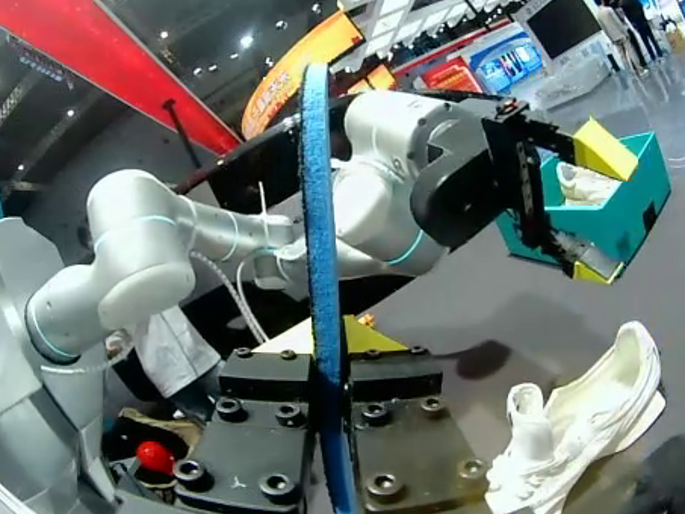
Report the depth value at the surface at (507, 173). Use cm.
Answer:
That's 21.1cm.
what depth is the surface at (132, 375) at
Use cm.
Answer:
That's 275.5cm.
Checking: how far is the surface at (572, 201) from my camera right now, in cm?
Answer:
Its depth is about 65.8cm.
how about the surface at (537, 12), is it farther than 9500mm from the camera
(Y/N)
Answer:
N.
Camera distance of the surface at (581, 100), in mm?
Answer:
It's roughly 4063mm from the lens.
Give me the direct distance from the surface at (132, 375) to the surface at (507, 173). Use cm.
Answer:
Around 374.1cm.
